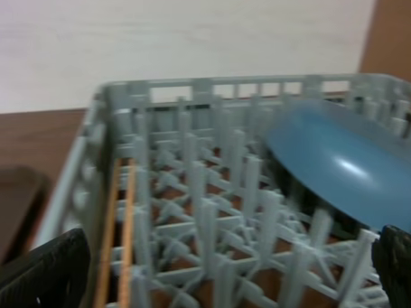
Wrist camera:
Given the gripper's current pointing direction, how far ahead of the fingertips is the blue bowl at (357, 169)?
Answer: ~134mm
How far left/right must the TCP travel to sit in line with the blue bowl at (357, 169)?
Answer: Right by 104mm
